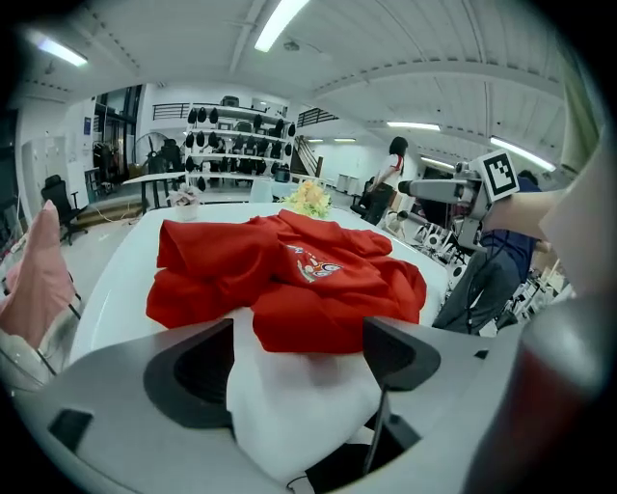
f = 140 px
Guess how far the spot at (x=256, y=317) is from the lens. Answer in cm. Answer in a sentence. From the lens, the spot at (x=256, y=317) is about 11.6 cm away.
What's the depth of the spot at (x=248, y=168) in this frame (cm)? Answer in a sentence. The z-distance from the camera to the spot at (x=248, y=168) is 256.7 cm.
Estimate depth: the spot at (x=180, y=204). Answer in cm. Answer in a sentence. From where the picture was taken, the spot at (x=180, y=204) is about 27.9 cm away.
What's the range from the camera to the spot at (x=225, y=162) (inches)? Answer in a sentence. In camera coordinates, the spot at (x=225, y=162) has a depth of 90.8 in.
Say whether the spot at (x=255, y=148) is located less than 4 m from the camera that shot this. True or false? True.
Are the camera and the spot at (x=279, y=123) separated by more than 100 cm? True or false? True.
